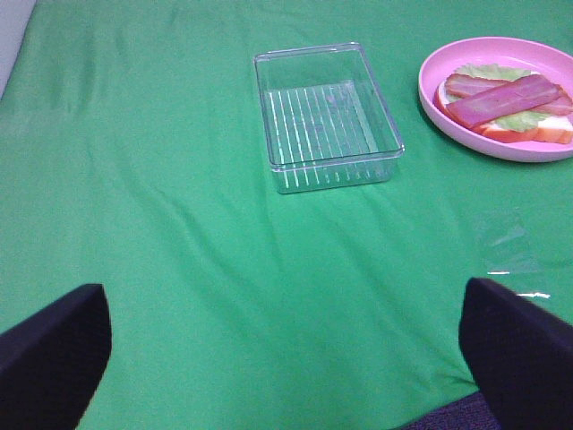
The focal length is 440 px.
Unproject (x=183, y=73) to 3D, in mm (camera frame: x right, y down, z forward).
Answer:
(-136, -162, 593)

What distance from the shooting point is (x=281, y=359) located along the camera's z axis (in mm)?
351

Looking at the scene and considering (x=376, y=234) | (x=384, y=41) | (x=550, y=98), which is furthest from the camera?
(x=384, y=41)

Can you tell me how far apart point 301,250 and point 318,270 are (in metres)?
0.026

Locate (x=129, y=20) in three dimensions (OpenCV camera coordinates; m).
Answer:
(-0.238, -0.269, 0.684)

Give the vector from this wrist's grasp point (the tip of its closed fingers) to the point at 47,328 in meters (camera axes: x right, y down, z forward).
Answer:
(-0.049, -0.004, -0.029)

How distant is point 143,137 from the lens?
1.701ft

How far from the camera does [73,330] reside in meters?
0.101

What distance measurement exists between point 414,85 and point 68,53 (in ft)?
1.579

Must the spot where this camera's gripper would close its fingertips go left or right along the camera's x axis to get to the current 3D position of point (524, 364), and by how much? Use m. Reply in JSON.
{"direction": "right", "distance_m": 0.051}

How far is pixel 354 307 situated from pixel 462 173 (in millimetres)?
197

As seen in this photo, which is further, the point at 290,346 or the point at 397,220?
the point at 397,220

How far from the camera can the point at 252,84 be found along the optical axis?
0.574 m

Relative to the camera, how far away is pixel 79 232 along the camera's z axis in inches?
17.17

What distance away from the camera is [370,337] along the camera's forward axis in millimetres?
360

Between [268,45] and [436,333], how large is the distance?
44.7cm

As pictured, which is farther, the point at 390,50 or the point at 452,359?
the point at 390,50

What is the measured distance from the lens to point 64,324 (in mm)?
97

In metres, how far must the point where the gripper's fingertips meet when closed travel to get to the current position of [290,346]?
0.253

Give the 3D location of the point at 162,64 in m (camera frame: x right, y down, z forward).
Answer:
(-0.167, -0.178, 0.608)

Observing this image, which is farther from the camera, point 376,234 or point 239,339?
point 376,234

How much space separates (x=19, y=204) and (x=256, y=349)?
0.295m

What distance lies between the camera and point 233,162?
489 millimetres

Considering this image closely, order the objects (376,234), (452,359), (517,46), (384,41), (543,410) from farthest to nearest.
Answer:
(384,41), (517,46), (376,234), (452,359), (543,410)

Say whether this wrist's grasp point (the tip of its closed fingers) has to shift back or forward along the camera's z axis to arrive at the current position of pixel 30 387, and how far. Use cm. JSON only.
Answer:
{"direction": "back", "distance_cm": 3.5}

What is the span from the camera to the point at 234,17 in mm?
679

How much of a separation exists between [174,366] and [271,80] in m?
0.360
